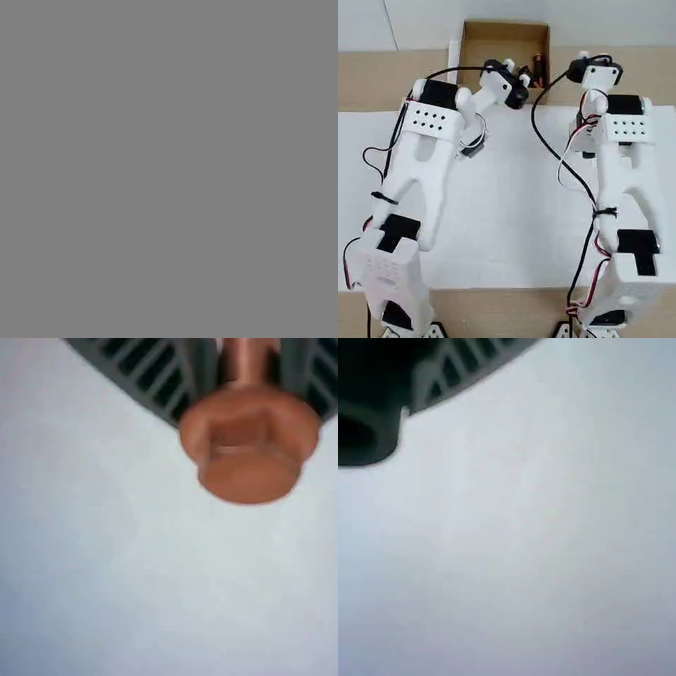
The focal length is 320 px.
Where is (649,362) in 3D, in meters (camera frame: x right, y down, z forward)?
(0.085, -0.087, 0.192)

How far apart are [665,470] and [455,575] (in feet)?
0.501

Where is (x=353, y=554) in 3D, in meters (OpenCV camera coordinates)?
(-0.102, 0.032, 0.212)

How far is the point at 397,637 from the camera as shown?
0.221 metres

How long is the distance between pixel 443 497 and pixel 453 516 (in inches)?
0.55

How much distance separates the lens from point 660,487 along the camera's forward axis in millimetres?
205

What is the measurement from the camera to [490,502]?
206 mm

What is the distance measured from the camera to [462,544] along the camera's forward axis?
0.211 metres

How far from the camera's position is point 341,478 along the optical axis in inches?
8.03

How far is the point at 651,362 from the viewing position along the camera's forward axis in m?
0.192

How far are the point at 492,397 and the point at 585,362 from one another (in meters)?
0.059

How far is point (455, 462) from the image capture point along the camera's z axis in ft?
0.663

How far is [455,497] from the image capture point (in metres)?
0.206

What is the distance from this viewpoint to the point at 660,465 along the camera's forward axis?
203mm

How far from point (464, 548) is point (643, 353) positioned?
0.537 feet

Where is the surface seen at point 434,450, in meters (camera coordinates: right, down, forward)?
(-0.046, -0.036, 0.201)

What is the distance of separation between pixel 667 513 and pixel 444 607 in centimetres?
16.2

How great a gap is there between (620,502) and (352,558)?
181mm
